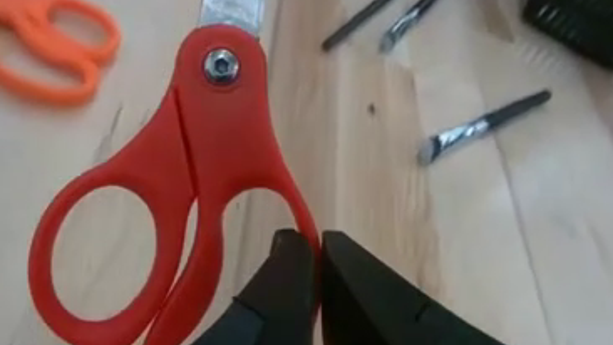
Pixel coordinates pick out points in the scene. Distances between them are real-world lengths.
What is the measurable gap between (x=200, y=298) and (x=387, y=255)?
0.108 m

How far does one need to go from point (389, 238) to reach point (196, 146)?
124 mm

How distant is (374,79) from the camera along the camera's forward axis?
0.906 ft

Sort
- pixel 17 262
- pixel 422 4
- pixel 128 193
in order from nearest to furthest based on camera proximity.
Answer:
1. pixel 17 262
2. pixel 128 193
3. pixel 422 4

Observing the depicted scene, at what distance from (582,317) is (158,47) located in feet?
0.672

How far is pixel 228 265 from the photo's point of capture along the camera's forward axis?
0.172m

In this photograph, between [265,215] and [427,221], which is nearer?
[265,215]

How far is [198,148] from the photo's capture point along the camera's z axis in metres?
0.101

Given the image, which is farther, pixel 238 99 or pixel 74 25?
pixel 74 25

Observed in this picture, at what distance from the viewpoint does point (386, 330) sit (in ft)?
0.220

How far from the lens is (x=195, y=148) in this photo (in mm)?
101

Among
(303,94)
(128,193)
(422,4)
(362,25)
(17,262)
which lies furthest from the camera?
(422,4)

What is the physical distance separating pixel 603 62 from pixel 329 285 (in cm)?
39.2

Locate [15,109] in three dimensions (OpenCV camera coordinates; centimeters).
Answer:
(-9.9, -2.1, 17.7)

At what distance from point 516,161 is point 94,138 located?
0.665 ft

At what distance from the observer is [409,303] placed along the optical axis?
75 mm

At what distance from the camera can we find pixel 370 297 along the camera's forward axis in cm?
7.6

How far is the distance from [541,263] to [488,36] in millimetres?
186

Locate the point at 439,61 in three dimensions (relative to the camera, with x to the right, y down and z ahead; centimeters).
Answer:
(7.6, -6.4, 31.7)

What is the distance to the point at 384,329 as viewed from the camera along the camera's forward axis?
0.067m

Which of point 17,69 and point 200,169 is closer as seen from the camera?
point 200,169

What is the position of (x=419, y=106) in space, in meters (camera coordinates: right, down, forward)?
(0.056, -0.033, 0.276)

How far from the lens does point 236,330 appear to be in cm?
6.5
